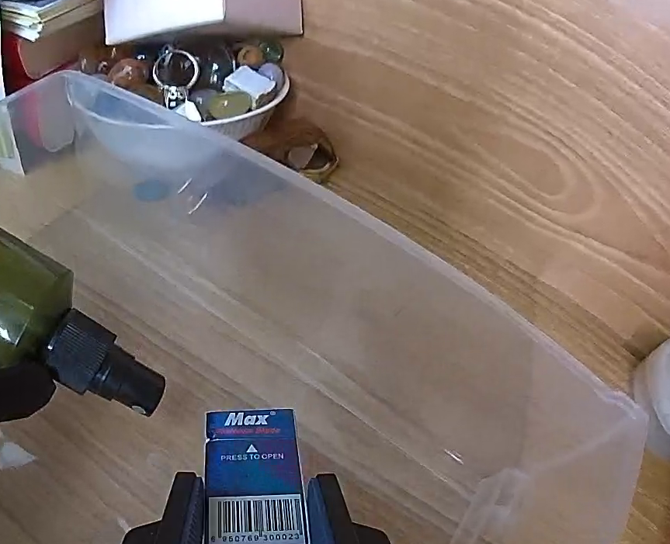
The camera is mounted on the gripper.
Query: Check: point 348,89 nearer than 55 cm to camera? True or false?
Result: True
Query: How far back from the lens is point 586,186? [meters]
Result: Roughly 0.222 m
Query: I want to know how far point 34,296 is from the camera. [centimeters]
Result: Roughly 10.8 cm
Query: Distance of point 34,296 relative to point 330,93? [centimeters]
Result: Roughly 19.8 cm
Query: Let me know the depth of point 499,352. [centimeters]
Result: Roughly 14.0 cm
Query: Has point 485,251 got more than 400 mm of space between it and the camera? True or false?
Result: False
